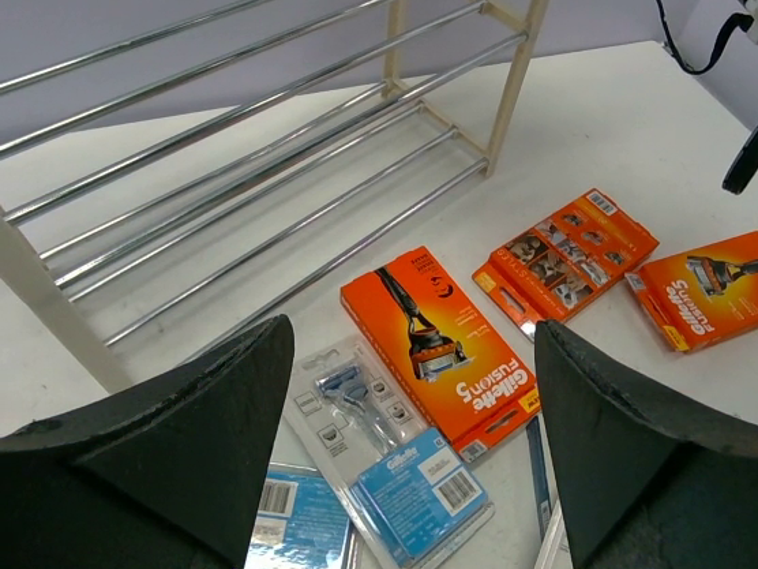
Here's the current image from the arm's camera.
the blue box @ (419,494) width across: 3.1 inches
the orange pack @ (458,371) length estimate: 7.6 inches
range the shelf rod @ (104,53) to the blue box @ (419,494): 16.1 inches
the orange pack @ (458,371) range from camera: 18.6 inches
